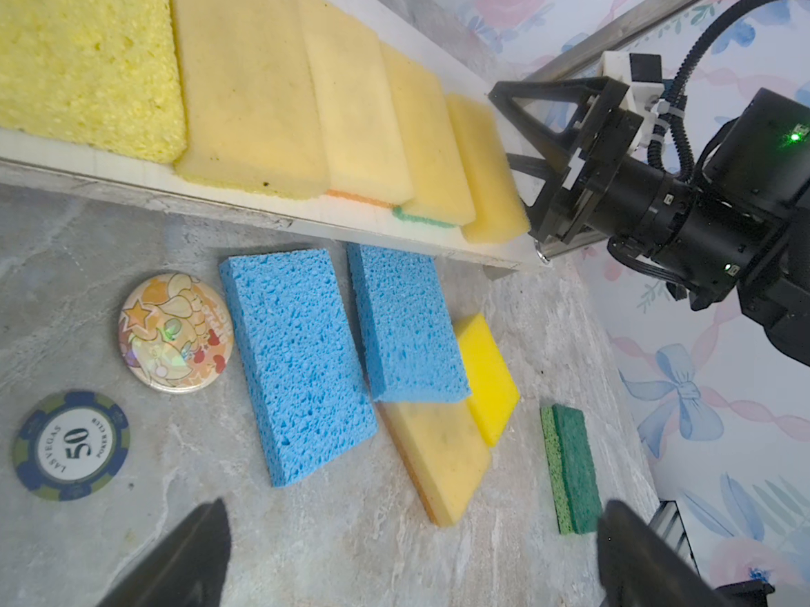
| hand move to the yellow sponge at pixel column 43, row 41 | left: 12.1 centimeters, up: 8.0 centimeters, forward: 11.0 centimeters |
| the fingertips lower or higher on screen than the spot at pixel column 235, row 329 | lower |
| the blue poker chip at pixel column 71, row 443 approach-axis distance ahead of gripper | 8.0 centimeters |
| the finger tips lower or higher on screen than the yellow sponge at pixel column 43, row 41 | lower |
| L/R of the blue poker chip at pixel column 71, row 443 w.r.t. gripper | left |
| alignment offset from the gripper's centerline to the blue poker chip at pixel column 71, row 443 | left: 13.8 centimeters, down: 6.1 centimeters |
